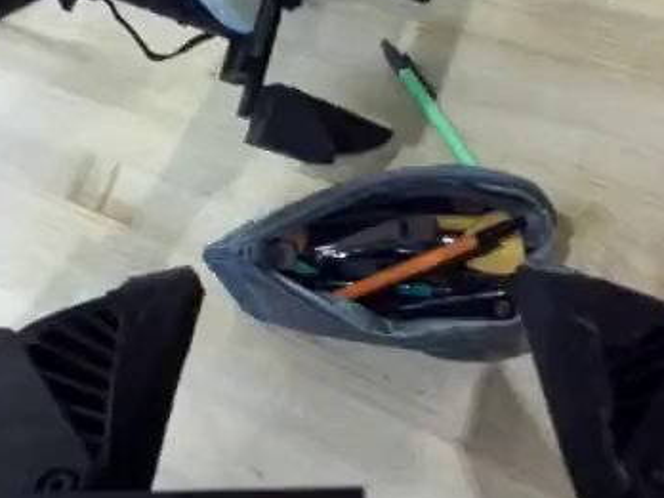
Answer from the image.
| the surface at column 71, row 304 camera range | 58 cm. |
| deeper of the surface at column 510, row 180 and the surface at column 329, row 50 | The surface at column 329, row 50. |
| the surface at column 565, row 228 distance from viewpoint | 46 cm. |
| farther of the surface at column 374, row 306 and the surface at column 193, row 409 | The surface at column 193, row 409. |
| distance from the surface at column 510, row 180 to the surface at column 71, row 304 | 38 cm. |
